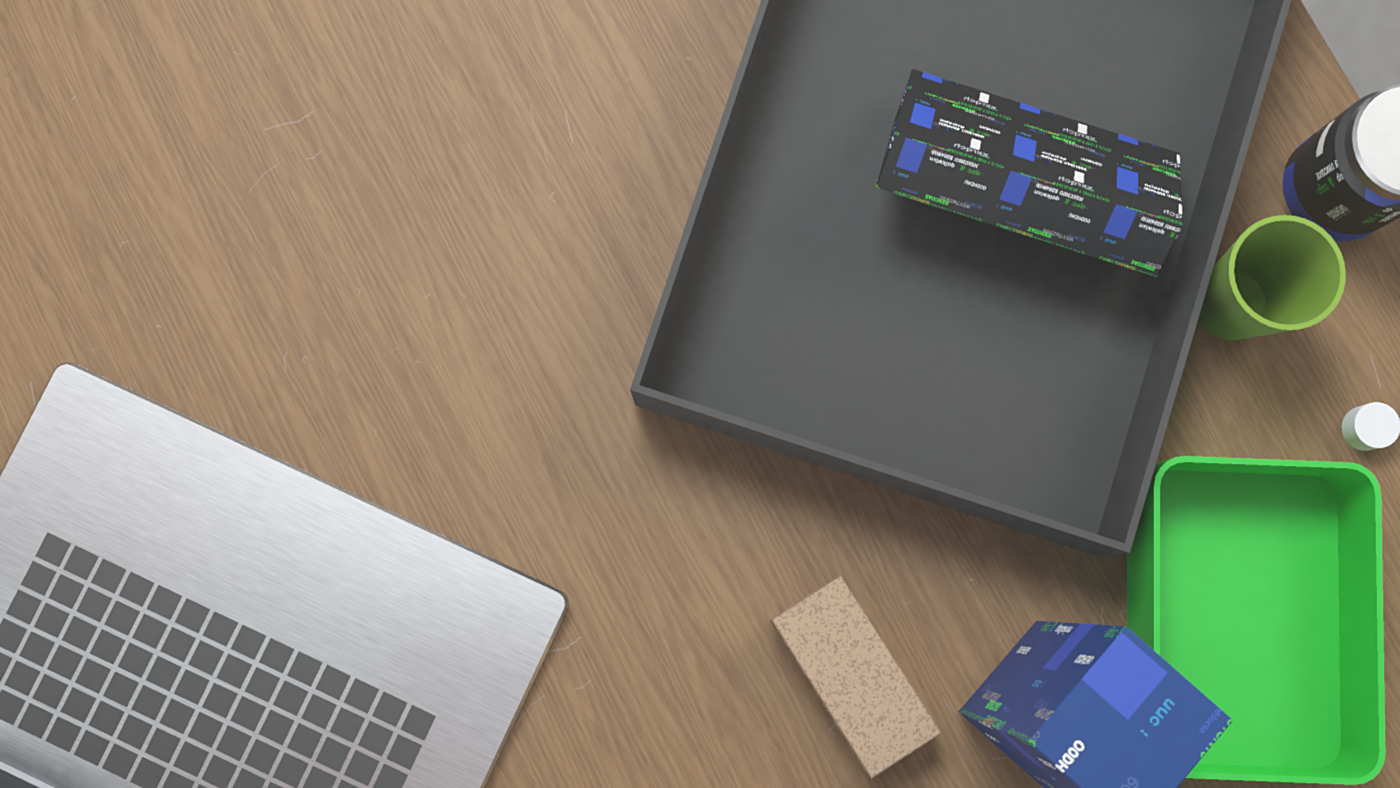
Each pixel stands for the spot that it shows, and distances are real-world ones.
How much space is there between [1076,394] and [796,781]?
0.294m

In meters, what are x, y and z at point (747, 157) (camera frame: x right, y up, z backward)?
(0.030, 0.150, -1.008)

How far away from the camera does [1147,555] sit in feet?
3.064

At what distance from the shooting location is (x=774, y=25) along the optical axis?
40.11 inches

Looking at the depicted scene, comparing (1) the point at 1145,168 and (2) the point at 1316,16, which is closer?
(1) the point at 1145,168

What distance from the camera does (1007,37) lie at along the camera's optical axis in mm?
1018

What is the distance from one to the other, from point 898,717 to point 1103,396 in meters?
0.238

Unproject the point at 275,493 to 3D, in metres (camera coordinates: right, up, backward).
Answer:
(-0.260, -0.061, -0.971)

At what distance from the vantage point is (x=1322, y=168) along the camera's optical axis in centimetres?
93.9

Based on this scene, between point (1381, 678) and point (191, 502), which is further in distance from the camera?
point (191, 502)

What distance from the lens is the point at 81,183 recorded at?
39.69 inches

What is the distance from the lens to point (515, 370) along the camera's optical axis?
3.258 ft

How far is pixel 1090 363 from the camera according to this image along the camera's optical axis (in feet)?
3.251

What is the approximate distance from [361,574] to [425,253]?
204 millimetres

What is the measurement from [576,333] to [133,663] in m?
0.334

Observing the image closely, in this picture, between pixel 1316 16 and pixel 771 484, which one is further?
pixel 1316 16

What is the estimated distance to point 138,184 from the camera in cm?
100.8
